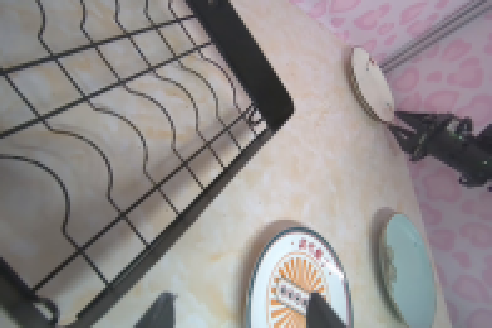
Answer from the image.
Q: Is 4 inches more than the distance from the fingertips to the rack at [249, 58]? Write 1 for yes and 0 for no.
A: 0
